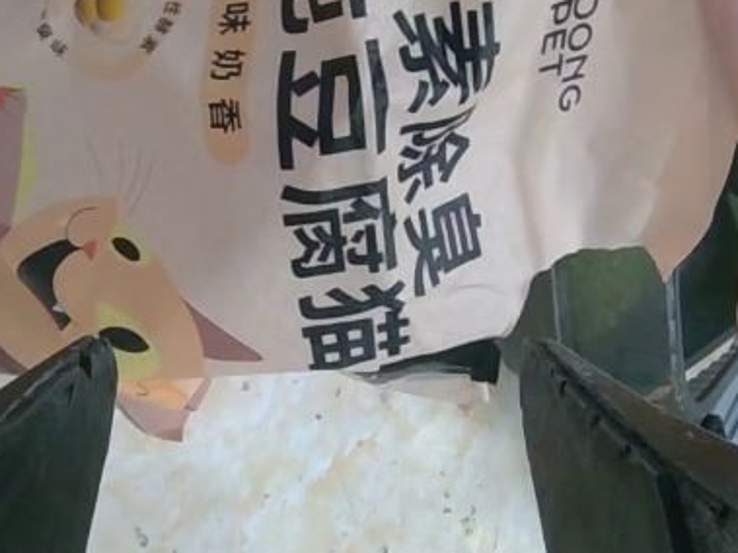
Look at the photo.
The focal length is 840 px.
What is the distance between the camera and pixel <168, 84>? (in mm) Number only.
190

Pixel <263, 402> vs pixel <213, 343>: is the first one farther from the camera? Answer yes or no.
Yes

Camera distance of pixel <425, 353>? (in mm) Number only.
230

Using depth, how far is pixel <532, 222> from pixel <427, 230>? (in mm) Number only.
34

